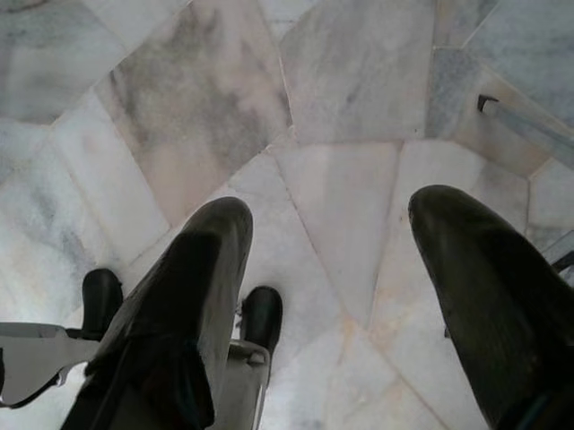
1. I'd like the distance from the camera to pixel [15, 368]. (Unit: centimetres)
Maybe 40.6 cm.
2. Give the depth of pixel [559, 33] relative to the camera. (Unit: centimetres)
It's about 64.4 cm away.
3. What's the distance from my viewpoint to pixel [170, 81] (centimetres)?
Depth: 66.8 cm.
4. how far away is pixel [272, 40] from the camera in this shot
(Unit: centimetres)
It's 65.8 cm away.
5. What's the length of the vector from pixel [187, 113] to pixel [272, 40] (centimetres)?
Approximately 20.2 cm.
